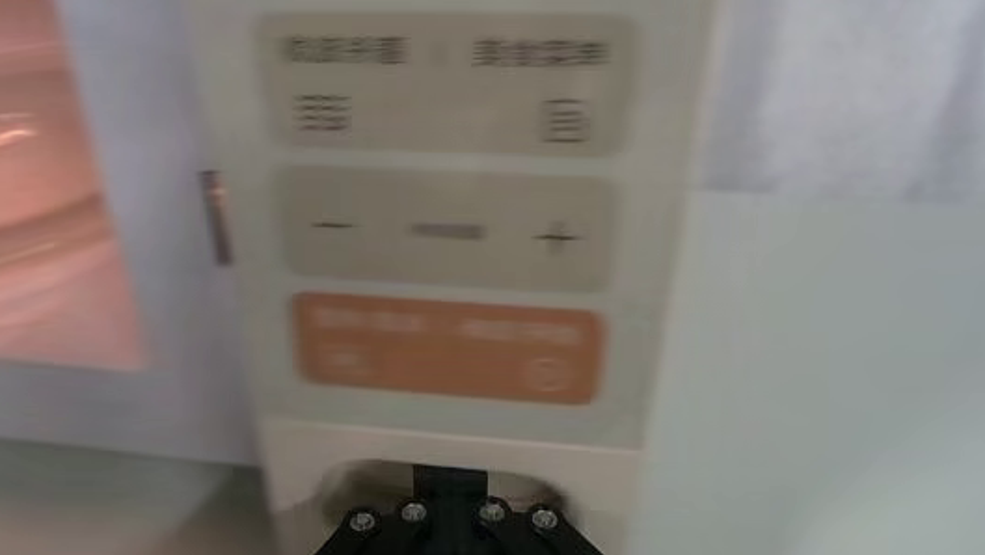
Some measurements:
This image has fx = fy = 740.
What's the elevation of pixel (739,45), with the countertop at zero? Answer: 48 mm
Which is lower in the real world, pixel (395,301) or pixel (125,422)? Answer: pixel (125,422)
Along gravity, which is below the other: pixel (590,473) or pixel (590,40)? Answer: pixel (590,473)
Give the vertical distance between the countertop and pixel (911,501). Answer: 0 mm
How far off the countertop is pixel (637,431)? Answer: 71 mm
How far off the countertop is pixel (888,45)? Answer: 51 mm
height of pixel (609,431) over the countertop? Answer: 71 mm
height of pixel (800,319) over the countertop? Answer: 0 mm
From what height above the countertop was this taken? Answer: 183 mm
